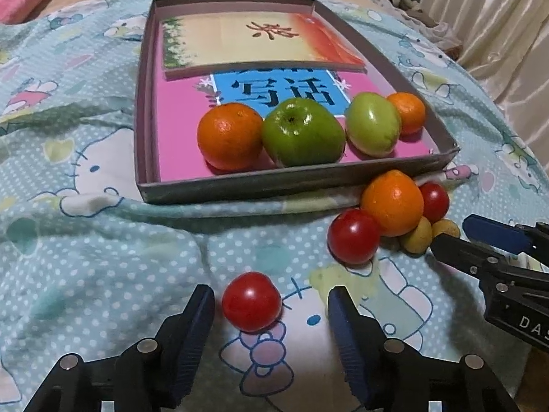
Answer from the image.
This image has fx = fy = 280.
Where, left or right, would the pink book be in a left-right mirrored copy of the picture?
right
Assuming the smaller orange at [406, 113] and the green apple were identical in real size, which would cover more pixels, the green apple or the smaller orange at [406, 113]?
the green apple
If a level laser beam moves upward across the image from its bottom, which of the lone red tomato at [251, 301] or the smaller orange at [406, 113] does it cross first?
the lone red tomato
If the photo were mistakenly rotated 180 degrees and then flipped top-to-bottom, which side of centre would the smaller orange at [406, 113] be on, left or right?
left
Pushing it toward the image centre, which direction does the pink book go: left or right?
right
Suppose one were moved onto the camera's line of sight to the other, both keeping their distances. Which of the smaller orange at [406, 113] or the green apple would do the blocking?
the green apple
